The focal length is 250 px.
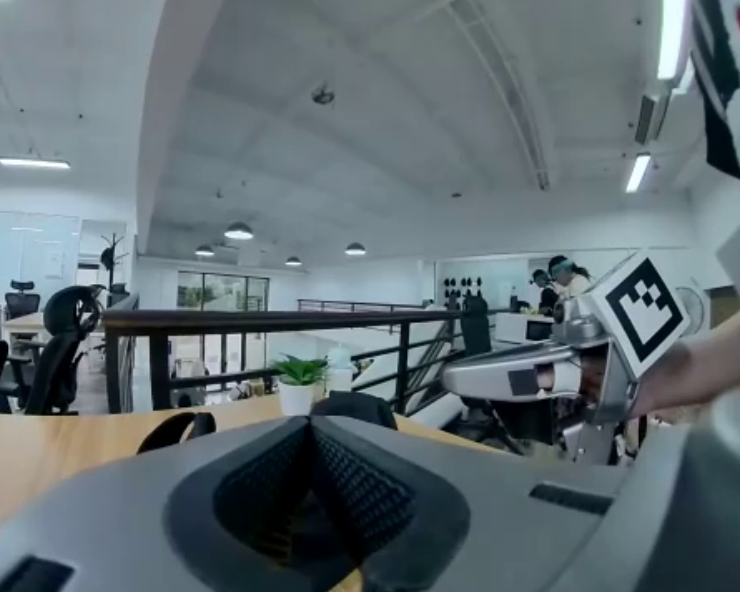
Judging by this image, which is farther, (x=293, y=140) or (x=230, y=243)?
(x=230, y=243)

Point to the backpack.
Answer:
(351, 408)

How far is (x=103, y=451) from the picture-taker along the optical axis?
292 millimetres

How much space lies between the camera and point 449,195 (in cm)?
588.2

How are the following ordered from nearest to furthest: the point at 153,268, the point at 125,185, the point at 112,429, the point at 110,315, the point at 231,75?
the point at 112,429
the point at 110,315
the point at 231,75
the point at 125,185
the point at 153,268

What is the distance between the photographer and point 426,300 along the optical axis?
690.4cm

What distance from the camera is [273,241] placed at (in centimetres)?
662.1

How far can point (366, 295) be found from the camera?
22.899 feet

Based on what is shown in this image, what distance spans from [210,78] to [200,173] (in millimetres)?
2417

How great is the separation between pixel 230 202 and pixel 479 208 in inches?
240.84

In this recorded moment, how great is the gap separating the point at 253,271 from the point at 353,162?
13.749 ft

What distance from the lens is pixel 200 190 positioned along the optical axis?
176.15 inches

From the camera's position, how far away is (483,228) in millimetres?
6041

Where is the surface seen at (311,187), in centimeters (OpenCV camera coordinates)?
(-123.4, -244.8, 520.1)

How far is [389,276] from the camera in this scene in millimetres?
6983

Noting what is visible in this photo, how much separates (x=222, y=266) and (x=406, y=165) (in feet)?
17.65

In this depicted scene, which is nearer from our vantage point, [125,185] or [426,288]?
[125,185]

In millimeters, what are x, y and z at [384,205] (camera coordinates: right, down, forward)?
(434, -2351, 6379)
